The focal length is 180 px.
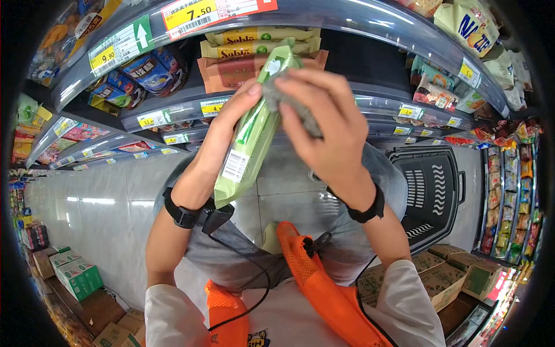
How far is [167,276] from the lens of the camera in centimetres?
24.8

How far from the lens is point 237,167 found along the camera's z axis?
19.1cm

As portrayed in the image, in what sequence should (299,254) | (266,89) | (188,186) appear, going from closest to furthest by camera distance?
(266,89) → (188,186) → (299,254)

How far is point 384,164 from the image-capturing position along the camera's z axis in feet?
1.119

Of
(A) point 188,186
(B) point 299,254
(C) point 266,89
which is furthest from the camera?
(B) point 299,254

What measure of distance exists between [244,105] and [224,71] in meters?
0.128

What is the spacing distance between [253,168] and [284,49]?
141 mm

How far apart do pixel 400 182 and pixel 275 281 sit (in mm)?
385

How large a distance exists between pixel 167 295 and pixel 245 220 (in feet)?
1.948

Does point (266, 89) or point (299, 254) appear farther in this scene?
point (299, 254)

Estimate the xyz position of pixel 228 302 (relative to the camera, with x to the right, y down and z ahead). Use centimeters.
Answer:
(-11.2, 28.0, 29.9)

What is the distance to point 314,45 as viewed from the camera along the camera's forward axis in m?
0.245

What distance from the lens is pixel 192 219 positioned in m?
0.222

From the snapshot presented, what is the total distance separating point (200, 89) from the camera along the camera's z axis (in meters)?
0.286

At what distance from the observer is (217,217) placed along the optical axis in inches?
9.80

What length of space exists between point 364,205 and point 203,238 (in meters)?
0.283

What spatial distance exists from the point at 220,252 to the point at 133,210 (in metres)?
0.759

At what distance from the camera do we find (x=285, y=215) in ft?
2.621

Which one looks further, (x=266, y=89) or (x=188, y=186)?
(x=188, y=186)

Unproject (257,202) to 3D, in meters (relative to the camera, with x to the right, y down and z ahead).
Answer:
(-0.099, 0.133, 0.785)

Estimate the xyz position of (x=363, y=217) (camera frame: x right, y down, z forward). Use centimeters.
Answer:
(12.5, 6.6, 24.0)

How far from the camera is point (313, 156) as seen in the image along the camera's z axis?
185 millimetres
